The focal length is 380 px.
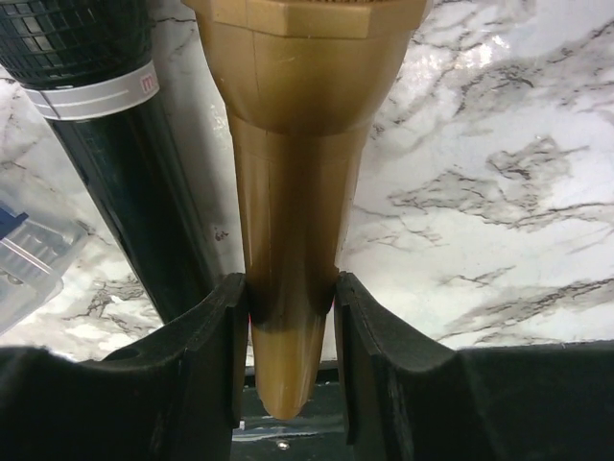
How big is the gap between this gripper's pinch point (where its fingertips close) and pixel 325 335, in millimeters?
83

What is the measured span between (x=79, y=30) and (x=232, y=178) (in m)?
0.08

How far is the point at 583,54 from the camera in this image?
0.403ft

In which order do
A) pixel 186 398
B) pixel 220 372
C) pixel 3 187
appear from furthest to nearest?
pixel 3 187 > pixel 220 372 > pixel 186 398

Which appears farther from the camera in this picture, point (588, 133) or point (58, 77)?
point (588, 133)

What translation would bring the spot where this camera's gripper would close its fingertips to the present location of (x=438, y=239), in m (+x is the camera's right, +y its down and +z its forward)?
(0.066, -0.016, 0.025)

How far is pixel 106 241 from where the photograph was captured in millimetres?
185

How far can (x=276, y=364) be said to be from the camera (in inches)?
6.22

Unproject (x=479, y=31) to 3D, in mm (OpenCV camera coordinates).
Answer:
(55, -65, 121)

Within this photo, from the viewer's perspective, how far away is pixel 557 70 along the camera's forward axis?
12.6 centimetres

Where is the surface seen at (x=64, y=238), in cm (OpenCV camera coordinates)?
(-11.0, 0.3, 16.8)

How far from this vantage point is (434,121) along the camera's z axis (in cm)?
14.0

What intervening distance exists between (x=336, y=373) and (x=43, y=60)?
222 mm

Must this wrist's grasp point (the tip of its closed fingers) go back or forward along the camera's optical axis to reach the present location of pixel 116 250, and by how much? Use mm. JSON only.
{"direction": "forward", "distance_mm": 39}

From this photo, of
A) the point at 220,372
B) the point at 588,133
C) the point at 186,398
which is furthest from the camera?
the point at 588,133

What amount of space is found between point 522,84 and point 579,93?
2.1 cm

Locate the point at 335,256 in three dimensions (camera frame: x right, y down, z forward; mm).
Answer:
(8, 8, 122)

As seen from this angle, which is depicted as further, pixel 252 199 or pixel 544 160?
pixel 544 160

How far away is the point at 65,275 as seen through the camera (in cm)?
19.9

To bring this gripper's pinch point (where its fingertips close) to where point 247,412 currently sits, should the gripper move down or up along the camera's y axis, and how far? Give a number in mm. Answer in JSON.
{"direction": "down", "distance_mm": 118}

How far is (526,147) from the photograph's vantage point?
0.472 ft

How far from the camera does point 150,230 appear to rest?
137 millimetres

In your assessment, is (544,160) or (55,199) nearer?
(544,160)

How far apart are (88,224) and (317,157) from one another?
14.1 cm

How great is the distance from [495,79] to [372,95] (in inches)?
2.99

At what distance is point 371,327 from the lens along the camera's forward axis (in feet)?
0.29

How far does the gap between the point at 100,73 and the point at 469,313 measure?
0.20 m
